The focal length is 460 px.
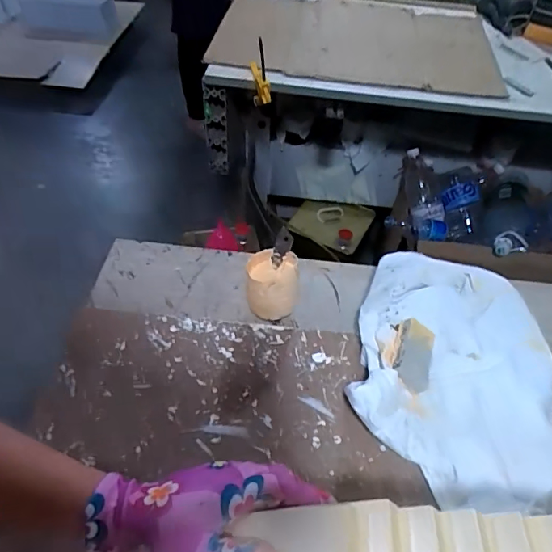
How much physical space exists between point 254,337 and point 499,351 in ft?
0.861

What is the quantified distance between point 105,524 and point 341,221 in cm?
140.2

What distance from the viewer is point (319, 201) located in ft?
5.346

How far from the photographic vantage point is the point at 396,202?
1.518 m

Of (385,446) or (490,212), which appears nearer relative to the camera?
(385,446)

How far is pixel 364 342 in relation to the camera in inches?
19.12

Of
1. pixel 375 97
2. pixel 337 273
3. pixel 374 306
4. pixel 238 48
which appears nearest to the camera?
pixel 374 306

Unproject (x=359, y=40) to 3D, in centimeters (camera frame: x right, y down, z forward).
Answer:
(24.1, -68.4, 134.0)

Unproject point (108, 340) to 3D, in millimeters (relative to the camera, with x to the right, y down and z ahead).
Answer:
(-183, 71, 499)

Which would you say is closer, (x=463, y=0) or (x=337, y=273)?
(x=337, y=273)

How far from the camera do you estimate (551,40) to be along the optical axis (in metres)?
1.152

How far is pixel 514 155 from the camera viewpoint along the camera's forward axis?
140.5cm

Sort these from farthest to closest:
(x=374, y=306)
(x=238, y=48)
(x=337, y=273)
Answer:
(x=238, y=48)
(x=337, y=273)
(x=374, y=306)

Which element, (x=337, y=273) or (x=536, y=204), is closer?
(x=337, y=273)

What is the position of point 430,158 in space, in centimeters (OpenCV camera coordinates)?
(46.8, -35.7, 139.8)

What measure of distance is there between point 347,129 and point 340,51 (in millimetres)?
214

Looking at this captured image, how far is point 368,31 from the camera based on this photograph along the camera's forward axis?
4.339 ft

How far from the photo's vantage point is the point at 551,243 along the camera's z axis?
131.2cm

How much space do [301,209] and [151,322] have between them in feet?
3.922

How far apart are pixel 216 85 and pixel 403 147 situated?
0.678 m

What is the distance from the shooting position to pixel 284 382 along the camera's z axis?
0.479m

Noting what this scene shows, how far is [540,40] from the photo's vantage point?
117.5 cm

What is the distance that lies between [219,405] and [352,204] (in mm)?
1263
